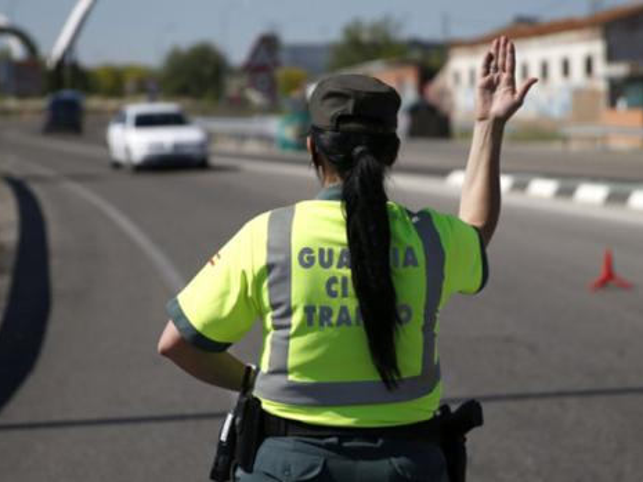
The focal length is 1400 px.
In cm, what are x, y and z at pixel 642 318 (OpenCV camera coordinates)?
(245, 59, 1067)

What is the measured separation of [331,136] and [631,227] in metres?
15.9

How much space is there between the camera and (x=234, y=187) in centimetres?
2758

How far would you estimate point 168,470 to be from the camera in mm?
6379

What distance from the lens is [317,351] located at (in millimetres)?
2846

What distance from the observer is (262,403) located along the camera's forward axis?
114 inches

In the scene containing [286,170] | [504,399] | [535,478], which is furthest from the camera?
[286,170]

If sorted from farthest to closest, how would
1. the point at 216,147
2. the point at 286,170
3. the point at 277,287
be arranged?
the point at 216,147, the point at 286,170, the point at 277,287

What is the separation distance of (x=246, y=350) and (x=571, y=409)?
9.65 ft

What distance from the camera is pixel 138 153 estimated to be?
34.0 metres

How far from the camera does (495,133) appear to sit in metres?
3.21

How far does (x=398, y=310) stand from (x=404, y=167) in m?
31.1

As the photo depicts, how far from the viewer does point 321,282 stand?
9.34 feet

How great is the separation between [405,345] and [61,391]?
5.84m

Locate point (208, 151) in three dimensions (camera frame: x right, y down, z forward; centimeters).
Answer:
(-278, -221, 3444)

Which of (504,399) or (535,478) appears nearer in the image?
(535,478)

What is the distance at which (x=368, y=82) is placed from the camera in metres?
2.90

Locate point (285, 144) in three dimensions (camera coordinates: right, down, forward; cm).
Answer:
(-125, -338, 4892)

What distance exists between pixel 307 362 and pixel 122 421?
4.81 meters

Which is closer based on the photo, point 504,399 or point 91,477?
point 91,477

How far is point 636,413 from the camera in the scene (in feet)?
24.1

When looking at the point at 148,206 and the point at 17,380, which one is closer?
the point at 17,380

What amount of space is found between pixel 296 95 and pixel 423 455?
56.0 m
